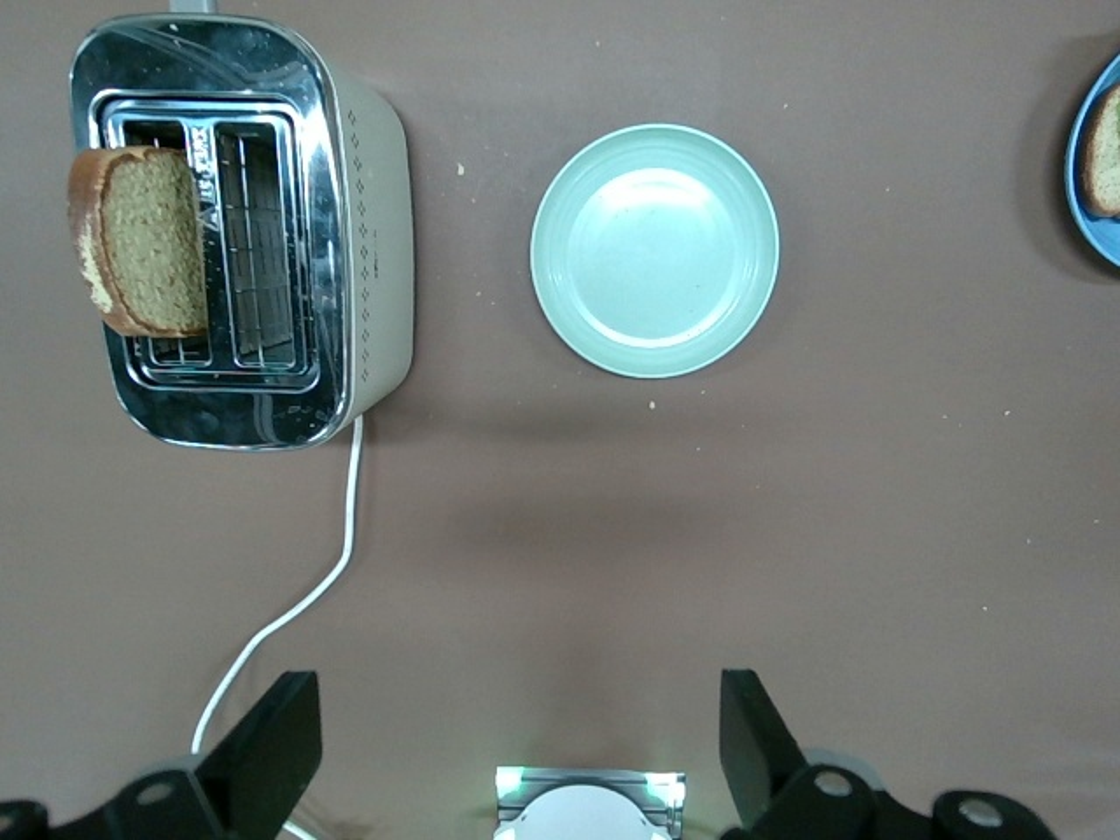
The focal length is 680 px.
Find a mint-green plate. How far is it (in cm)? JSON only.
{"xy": [655, 231], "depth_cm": 55.5}
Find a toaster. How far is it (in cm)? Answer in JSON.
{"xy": [298, 158], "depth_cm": 38.1}
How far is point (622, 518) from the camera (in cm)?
62.9
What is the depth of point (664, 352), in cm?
57.5
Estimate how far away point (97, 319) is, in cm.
58.7
